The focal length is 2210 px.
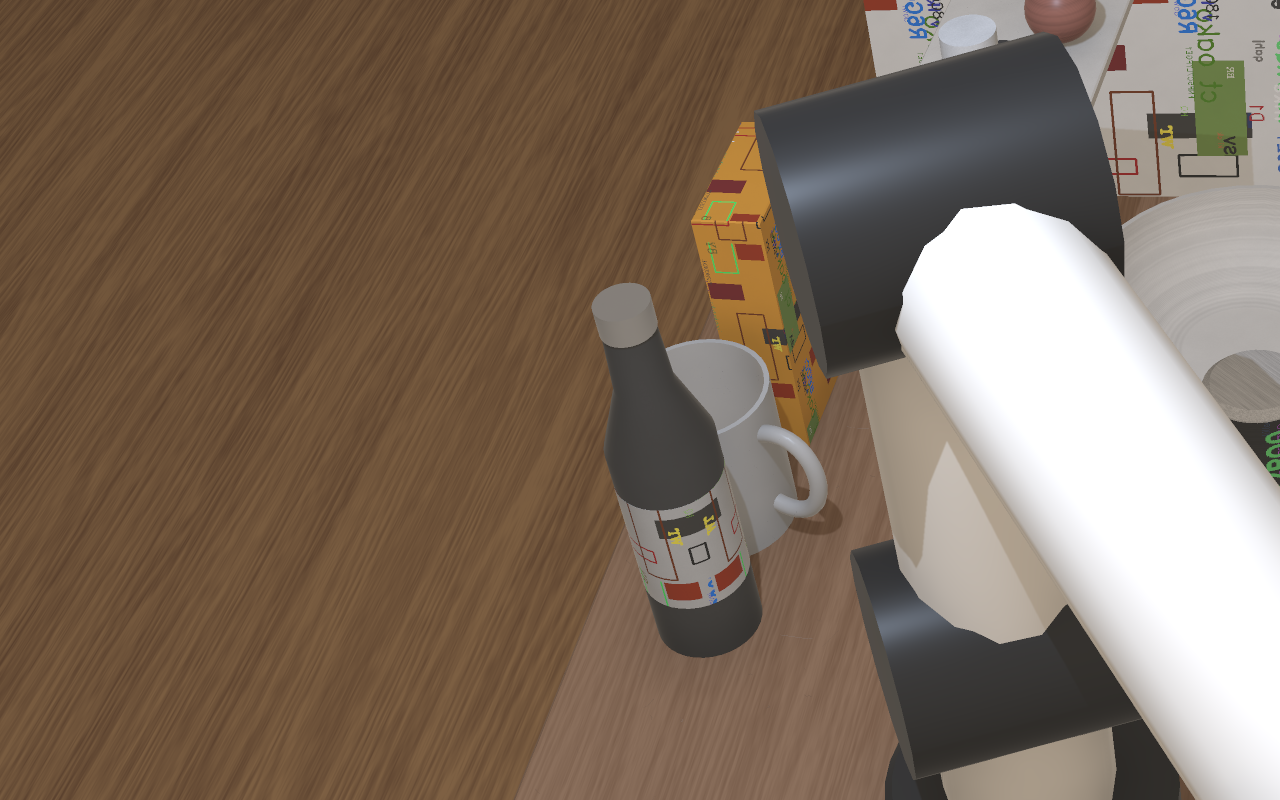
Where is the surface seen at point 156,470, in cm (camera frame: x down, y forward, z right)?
(8.2, 255.9, -56.1)

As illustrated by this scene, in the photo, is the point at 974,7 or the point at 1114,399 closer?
the point at 1114,399

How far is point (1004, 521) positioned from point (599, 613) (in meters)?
0.401

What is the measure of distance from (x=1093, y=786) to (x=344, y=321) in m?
1.790

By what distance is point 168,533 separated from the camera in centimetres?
247.0

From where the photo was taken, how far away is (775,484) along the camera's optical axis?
1.254 metres

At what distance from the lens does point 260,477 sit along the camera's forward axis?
250.9 cm

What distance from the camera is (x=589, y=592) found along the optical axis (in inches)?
88.92

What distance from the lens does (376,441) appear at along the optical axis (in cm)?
251.3

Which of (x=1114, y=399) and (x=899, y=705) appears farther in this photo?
(x=899, y=705)

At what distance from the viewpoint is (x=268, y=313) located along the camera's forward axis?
2745 millimetres

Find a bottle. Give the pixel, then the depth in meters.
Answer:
(673, 487), 1.133 meters

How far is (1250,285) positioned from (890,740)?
0.394 metres

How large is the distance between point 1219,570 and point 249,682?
5.489ft

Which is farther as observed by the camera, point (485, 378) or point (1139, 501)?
point (485, 378)

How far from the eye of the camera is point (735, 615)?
1.204 m

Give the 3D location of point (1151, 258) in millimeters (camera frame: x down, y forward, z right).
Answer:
(-86, 1343, 311)

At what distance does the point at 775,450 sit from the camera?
49.03 inches
